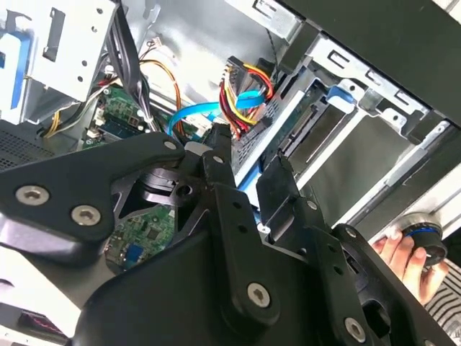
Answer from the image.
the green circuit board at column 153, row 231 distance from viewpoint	42.7 cm
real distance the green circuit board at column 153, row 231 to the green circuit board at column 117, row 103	19.7 cm
